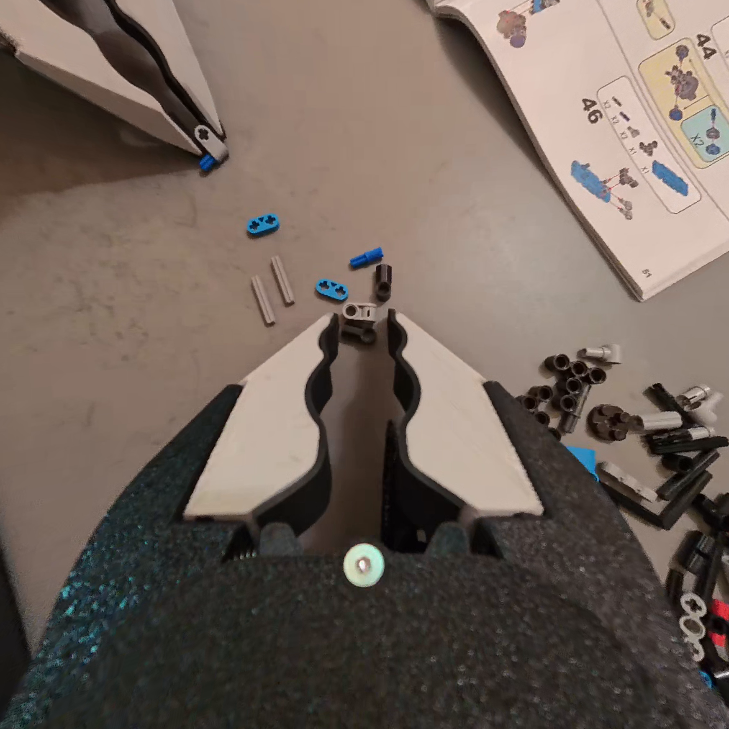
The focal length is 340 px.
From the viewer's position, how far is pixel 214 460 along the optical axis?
74 mm

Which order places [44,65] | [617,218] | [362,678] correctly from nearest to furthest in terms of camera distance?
[362,678] → [44,65] → [617,218]

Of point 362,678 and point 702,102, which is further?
point 702,102

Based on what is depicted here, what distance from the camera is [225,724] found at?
1.57 inches

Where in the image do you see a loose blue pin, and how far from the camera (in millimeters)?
(366, 257), 156 millimeters

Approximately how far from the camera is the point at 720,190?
0.156 metres

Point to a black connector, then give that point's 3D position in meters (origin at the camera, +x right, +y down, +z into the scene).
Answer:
(383,281), at (0.009, -0.038, 0.152)

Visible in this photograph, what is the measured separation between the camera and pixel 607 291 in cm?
15.6

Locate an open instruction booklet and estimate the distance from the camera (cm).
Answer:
(618, 122), 15.7 cm

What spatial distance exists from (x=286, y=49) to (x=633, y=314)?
8.67 inches

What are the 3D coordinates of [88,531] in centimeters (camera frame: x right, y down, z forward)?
(-12.1, 7.2, 15.3)

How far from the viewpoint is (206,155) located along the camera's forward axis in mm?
165

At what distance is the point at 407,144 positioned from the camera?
0.165 meters

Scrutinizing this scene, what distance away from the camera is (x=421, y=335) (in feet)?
0.378

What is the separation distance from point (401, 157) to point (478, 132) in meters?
0.041

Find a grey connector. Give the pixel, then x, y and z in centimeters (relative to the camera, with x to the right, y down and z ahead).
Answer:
(359, 311), at (-0.2, -2.5, 15.3)

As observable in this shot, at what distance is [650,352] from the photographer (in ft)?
0.503

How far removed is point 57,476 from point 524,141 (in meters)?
0.272

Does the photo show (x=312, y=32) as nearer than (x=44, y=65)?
No

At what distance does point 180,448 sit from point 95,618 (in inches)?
1.23

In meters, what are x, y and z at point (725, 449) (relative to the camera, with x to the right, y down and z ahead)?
(0.159, 0.037, 0.148)
